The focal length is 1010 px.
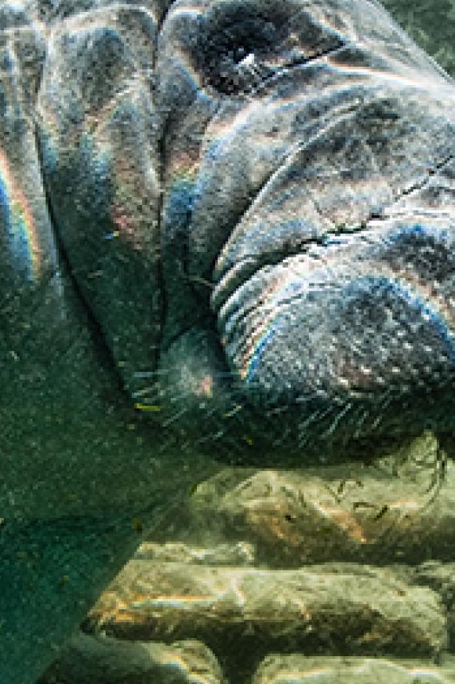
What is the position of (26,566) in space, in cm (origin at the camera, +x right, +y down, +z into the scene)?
(-71, 78, 386)

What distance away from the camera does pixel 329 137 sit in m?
2.45

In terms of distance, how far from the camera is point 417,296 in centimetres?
211

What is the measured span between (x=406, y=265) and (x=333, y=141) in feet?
1.48

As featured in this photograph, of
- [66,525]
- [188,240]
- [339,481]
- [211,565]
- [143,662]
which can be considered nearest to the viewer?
[188,240]

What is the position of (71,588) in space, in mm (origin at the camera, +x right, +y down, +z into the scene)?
(-549, 865, 3871)

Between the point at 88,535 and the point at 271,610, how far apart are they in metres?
1.95

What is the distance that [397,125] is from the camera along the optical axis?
238cm

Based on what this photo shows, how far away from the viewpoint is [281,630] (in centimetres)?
550

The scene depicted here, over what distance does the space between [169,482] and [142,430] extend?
1.23ft

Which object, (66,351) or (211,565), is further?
(211,565)

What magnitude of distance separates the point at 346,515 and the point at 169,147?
15.3 feet

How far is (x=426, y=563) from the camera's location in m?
7.00

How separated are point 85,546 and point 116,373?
3.58ft

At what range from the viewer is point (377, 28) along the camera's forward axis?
9.95 feet

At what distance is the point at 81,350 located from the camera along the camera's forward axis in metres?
2.95

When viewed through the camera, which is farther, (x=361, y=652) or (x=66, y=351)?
(x=361, y=652)

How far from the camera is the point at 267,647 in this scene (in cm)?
555

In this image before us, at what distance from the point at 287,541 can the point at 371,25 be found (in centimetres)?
422

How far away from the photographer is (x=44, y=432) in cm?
313

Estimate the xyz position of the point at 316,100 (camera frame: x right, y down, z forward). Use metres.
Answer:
(0.23, -0.63, 2.59)

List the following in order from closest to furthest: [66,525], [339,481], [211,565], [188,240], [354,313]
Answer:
1. [354,313]
2. [188,240]
3. [66,525]
4. [211,565]
5. [339,481]

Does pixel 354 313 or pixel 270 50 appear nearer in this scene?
pixel 354 313
